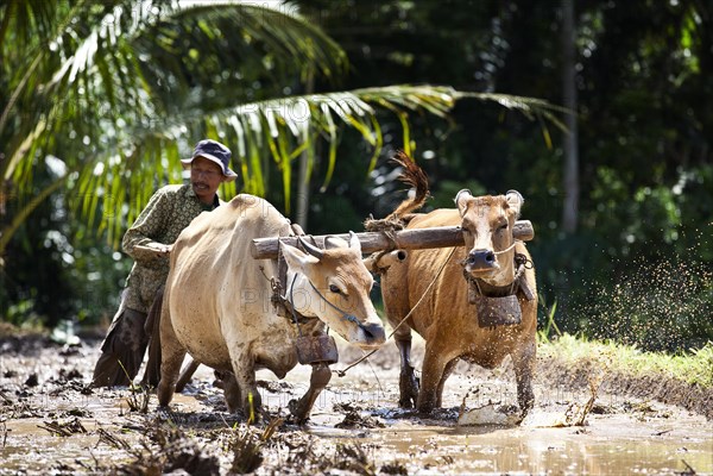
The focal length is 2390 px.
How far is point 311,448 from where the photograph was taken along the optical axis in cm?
1194

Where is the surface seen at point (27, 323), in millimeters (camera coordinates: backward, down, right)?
(-31109, 1105, -4272)

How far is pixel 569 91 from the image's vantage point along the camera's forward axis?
3234 cm

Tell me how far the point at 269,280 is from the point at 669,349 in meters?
5.36

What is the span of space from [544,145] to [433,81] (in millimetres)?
1977

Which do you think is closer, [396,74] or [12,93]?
[12,93]

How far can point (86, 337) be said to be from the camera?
28.0 metres

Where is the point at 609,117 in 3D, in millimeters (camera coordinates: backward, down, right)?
(-35062, -1767, 3700)

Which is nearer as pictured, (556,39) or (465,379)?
(465,379)

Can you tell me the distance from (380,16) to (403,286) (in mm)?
18250

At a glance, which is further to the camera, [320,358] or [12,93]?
[12,93]

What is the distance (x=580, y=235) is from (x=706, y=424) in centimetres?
1701

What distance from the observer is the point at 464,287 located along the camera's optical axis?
15094 millimetres

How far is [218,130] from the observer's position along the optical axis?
2252cm

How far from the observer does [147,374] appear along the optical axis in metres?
18.0

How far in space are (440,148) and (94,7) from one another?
1087 cm

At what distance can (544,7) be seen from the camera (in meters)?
33.8

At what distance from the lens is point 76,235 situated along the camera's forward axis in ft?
97.9

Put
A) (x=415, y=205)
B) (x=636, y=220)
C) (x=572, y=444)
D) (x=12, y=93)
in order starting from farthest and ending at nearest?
(x=636, y=220), (x=12, y=93), (x=415, y=205), (x=572, y=444)

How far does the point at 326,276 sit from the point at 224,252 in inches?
67.6

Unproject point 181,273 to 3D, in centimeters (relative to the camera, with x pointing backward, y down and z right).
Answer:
(-1541, 23, -113)

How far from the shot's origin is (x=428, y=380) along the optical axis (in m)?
15.4

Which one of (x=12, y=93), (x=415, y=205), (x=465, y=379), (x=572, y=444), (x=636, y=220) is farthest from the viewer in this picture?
(x=636, y=220)
